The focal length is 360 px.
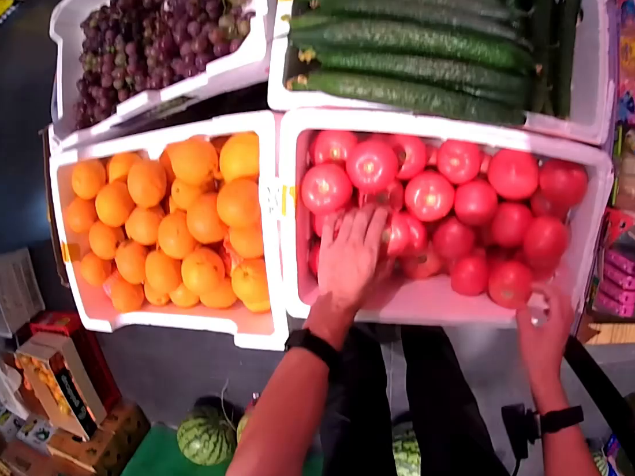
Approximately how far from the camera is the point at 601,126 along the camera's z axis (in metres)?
0.38

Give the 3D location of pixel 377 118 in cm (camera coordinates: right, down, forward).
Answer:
(6.9, -15.0, 42.5)

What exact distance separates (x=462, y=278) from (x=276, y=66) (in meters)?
0.42

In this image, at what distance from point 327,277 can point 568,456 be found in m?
0.36

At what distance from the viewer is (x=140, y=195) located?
545 mm

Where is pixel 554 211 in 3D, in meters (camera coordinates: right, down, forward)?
(0.354, -0.049, 0.453)

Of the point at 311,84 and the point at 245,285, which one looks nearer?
the point at 311,84

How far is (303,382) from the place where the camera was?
33.4cm

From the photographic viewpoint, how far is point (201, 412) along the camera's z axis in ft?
3.96

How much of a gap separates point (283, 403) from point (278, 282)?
0.23m

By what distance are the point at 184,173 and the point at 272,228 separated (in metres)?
0.17

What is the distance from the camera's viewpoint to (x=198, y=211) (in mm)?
545

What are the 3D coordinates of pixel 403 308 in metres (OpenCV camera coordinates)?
(0.128, 0.106, 0.513)

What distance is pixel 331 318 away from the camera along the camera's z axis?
40.0cm

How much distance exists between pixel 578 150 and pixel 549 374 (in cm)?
30.5

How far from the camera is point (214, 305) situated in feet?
2.16

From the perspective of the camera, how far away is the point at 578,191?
1.334 feet

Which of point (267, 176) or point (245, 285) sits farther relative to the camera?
point (245, 285)

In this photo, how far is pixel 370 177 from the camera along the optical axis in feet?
1.49

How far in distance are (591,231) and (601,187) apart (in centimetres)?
7.0
